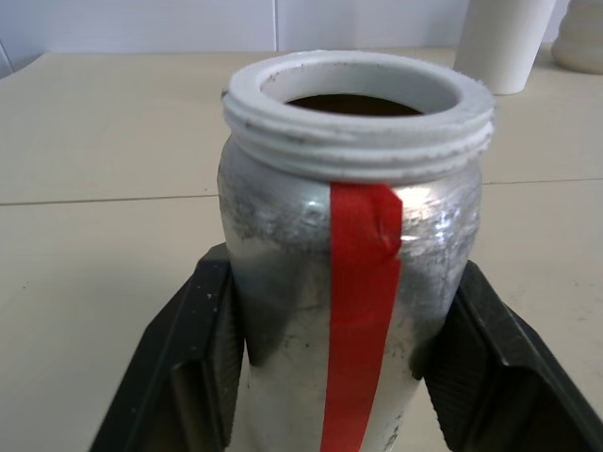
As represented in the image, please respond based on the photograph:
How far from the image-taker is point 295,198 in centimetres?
5.4

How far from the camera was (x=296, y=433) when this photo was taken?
0.081 metres

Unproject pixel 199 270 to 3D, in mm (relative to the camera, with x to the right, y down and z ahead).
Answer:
(-20, 8, 72)

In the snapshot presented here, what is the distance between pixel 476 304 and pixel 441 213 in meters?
0.020

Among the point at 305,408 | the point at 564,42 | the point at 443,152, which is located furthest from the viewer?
the point at 564,42

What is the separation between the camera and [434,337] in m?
0.068

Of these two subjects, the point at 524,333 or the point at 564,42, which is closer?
the point at 524,333

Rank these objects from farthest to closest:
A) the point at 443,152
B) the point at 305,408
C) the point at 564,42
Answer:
1. the point at 564,42
2. the point at 305,408
3. the point at 443,152

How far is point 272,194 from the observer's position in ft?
0.181

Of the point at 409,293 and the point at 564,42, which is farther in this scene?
the point at 564,42

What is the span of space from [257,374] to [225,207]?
0.125ft

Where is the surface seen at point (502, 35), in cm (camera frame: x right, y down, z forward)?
(19.9, -19.1, 36.3)

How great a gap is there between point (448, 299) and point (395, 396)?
2.5 centimetres

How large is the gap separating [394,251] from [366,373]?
2.6cm

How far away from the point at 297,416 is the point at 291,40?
2.023 ft

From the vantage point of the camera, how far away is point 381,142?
51 mm

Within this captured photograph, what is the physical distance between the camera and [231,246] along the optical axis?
0.210ft

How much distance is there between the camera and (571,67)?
448mm

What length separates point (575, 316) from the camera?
154mm

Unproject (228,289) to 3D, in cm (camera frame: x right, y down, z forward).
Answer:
(-1.4, 1.2, 6.9)

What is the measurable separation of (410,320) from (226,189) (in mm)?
37

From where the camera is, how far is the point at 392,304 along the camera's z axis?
58 millimetres

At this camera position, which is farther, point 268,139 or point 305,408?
point 305,408
